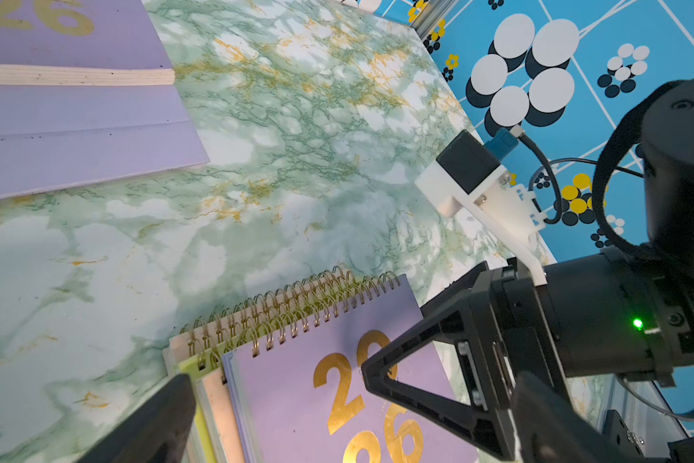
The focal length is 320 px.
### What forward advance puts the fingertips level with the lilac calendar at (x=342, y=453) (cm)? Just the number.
4.2

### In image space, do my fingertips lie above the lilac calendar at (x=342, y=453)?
yes

